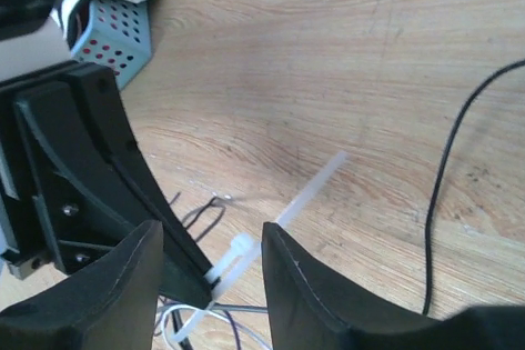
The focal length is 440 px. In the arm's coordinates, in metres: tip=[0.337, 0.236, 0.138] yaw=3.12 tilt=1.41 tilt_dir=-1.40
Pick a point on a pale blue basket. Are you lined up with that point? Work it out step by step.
Pale blue basket: at (114, 40)
Where the gripper would land if lowered straight down: (404, 283)
Gap right in the image ≈ -0.239 m
Gap up in the image ≈ 0.287 m
Image right, in the arm's axes = (cos(yaw), sin(yaw)) = (cos(3.12), sin(3.12)) = (-1.000, 0.022)
Image up, in the arm's axes = (-sin(yaw), cos(yaw)) = (-0.022, -1.000)
Move = gap right · image right + gap up · image up = -0.239 · (-1.000, 0.022) + 0.287 · (-0.022, -1.000) = (0.233, -0.292) m
Goal = tip + move = (0.337, 0.236) + (0.233, -0.292) = (0.570, -0.056) m
Length of the move = √(0.233² + (-0.292)²) = 0.374 m
Lined up (within 0.02 m)? 0.374 ≥ 0.02, so no
